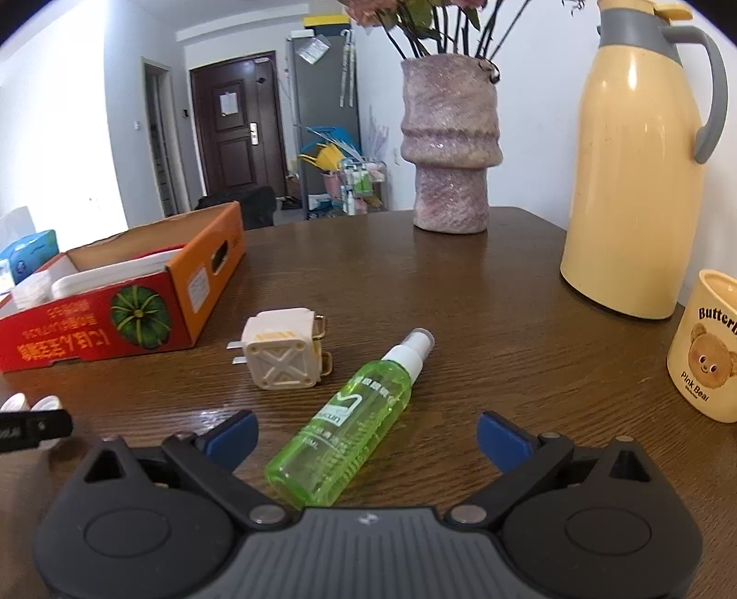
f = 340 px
camera-nearest of the green spray bottle near column 349, row 414 and the yellow thermos jug near column 640, row 170 = the green spray bottle
the cream plug adapter near column 282, row 348 observed depth = 7.5 inches
the point at column 603, row 380 camera depth = 7.6 inches
farther of the pink vase near column 449, row 143 and the wooden table near column 484, row 295 = the pink vase
distance from camera to the point at column 187, row 158 = 132.7 inches
the point at column 404, row 172 z distance from camera = 60.5 inches
